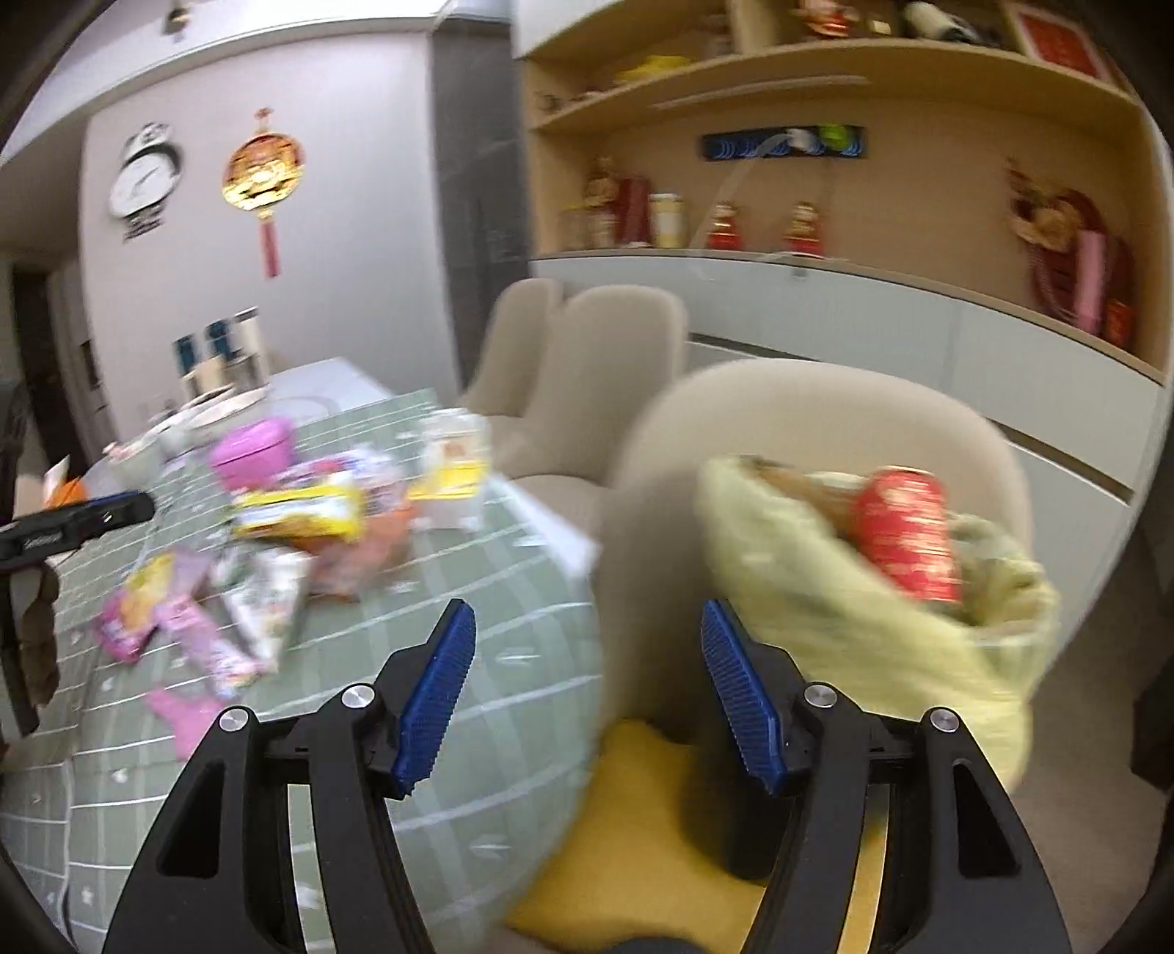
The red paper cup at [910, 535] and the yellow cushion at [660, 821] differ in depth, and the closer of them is the red paper cup.
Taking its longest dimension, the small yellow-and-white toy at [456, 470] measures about 9.9 centimetres.
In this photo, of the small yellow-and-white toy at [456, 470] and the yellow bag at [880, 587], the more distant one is the small yellow-and-white toy.
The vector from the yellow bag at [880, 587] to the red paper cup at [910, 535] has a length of 7.6 centimetres.
